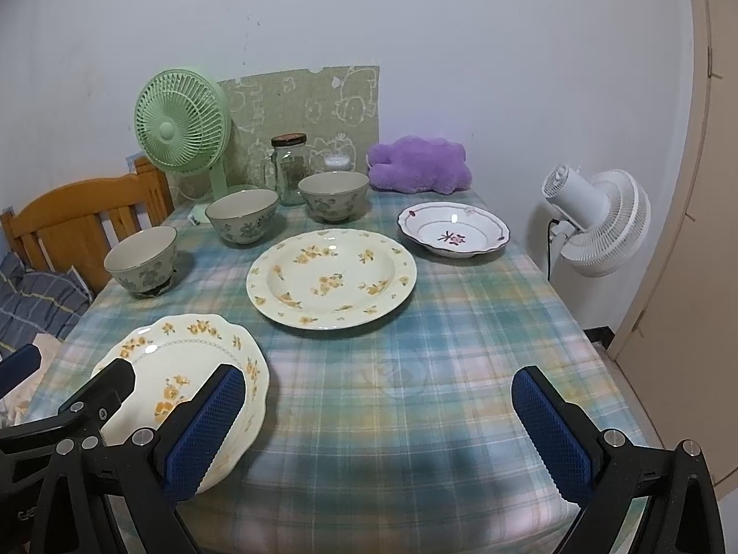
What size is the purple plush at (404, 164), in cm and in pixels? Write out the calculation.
Actual size ≈ 21.6 cm
Opposite edges: (368, 163), (467, 166)
Size in pixels = √((467 - 368)² + (166 - 163)²) = 99 px
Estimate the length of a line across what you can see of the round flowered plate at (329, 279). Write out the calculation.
Actual size ≈ 20.1 cm
Opposite edges: (246, 279), (415, 279)
Size in pixels = 415 - 246 = 169 px
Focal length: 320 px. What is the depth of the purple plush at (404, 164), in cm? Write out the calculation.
Depth = focal length × actual size / size in pixels = 320 × 21.6 / 99 = 69.8 cm
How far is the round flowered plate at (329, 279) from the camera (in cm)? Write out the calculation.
Depth = focal length × actual size / size in pixels = 320 × 20.1 / 169 = 38.1 cm
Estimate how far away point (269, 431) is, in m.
0.241
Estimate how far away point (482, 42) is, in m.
0.565
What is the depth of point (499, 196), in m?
0.794
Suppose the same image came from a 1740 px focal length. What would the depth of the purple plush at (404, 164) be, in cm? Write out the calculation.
Depth = focal length × actual size / size in pixels = 1740 × 21.6 / 99 = 379.6 cm
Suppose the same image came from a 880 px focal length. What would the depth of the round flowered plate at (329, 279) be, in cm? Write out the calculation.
Depth = focal length × actual size / size in pixels = 880 × 20.1 / 169 = 104.7 cm
